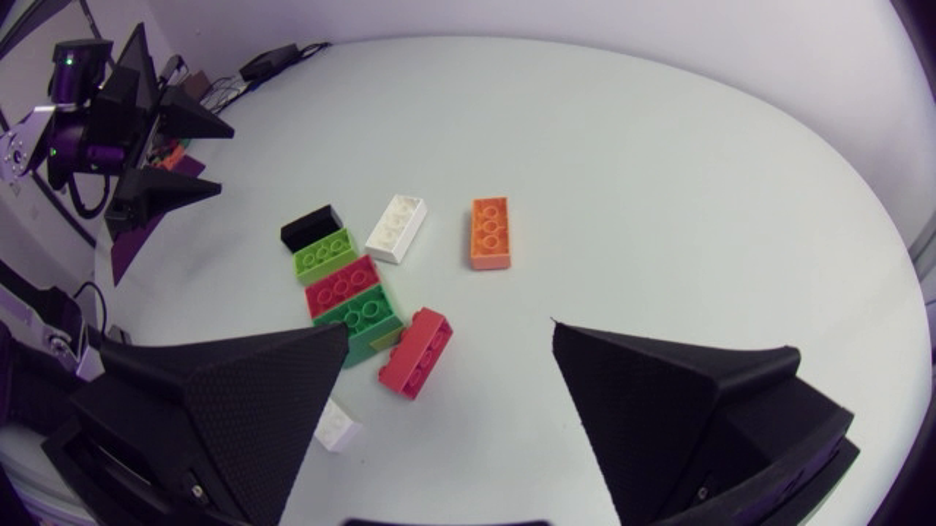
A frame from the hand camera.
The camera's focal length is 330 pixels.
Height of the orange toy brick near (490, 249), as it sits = 0.021 m
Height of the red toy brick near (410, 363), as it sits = 0.031 m
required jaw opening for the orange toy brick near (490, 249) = 0.031 m
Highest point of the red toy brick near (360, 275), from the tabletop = 0.041 m
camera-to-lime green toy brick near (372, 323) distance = 0.235 m
